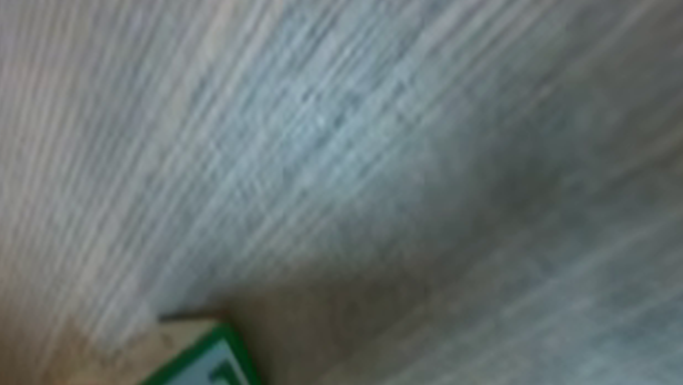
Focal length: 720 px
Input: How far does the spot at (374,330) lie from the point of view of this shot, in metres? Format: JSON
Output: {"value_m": 0.136}
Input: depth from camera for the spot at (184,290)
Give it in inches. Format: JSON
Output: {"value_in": 6.7}
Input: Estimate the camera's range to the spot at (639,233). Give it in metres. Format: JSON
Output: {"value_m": 0.096}
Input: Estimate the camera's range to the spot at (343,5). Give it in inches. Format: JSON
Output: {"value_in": 4.4}
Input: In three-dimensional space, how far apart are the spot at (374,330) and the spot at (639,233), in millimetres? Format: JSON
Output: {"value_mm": 57}
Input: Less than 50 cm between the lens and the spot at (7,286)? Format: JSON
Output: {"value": true}
